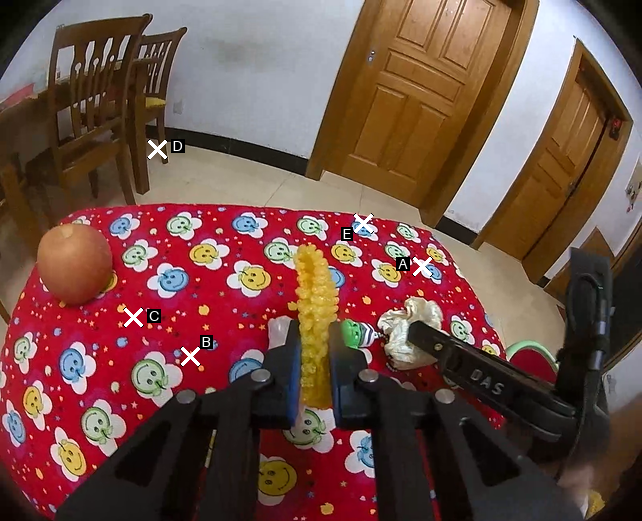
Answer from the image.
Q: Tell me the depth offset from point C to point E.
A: 16.9 centimetres.
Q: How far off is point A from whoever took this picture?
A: 29.3 centimetres.
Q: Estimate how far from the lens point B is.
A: 14.8 centimetres.
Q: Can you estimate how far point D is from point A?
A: 193.0 centimetres.
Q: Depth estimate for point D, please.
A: 140.2 centimetres.
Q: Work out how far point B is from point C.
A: 6.0 centimetres.
